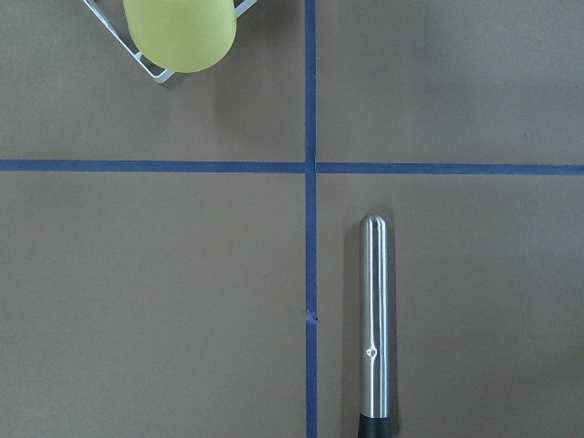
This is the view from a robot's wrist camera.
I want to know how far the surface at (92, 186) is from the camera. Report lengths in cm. It's about 37.1cm away.
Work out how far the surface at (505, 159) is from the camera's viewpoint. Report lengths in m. Roughly 0.398m.
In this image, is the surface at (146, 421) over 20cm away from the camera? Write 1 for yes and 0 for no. 1
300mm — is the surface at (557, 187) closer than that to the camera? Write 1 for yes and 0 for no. 0
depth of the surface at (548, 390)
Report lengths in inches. It's roughly 15.5in from the lens.
